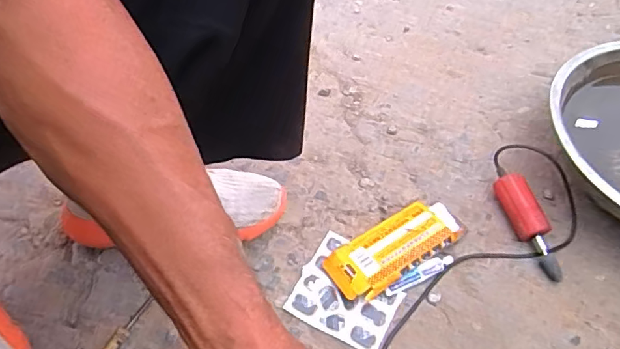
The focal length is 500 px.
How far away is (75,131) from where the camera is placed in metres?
0.258

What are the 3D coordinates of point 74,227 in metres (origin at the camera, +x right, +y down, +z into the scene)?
(-0.289, 0.065, 0.615)

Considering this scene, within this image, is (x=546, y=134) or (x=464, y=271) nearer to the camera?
(x=464, y=271)

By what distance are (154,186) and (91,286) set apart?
43.6 centimetres

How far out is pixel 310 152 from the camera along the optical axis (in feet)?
2.501

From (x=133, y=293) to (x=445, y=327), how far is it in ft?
1.279

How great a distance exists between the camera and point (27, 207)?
0.692m

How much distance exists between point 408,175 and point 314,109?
18.4 cm

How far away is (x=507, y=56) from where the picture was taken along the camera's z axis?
0.909 m

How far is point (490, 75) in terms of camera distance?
87.4cm

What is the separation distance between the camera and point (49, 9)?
0.248m

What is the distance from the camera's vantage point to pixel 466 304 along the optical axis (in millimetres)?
638

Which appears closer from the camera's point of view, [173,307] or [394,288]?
[173,307]

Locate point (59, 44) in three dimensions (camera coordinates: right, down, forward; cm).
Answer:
(-12.5, -6.5, 25.0)

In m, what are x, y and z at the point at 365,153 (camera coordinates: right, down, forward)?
(0.084, -0.031, 0.766)

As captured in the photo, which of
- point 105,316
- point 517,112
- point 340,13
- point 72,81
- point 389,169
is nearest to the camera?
point 72,81

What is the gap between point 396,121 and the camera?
80.3 centimetres

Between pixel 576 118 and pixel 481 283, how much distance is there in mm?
311

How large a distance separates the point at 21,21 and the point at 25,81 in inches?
1.15

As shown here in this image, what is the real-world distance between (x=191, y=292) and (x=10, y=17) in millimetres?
164

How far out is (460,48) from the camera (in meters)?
0.912

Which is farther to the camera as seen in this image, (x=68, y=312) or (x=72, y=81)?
(x=68, y=312)

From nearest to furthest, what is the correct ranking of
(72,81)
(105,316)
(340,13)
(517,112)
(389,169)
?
(72,81) < (105,316) < (389,169) < (517,112) < (340,13)
